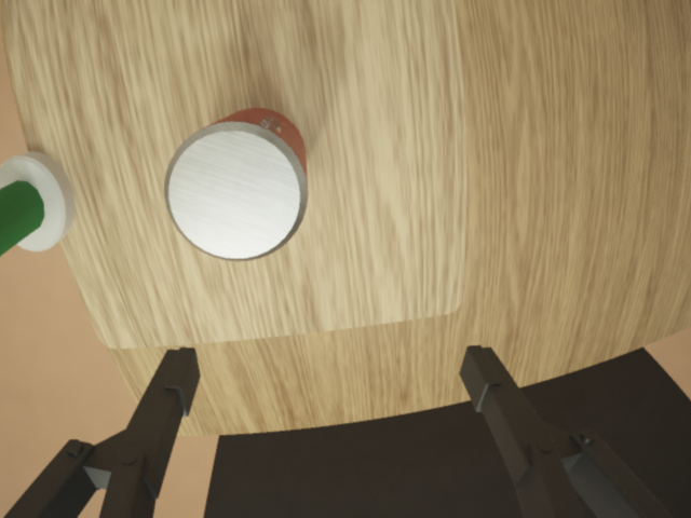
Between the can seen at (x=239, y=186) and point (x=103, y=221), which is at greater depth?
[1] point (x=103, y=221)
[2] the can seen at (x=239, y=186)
[1] point (x=103, y=221)
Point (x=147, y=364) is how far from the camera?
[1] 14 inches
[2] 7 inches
[1] 14 inches
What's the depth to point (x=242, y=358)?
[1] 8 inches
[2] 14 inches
[2] 14 inches
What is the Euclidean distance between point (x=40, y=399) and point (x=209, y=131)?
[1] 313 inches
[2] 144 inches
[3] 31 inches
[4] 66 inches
[4] 66 inches
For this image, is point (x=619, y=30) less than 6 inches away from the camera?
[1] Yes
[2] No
[2] No
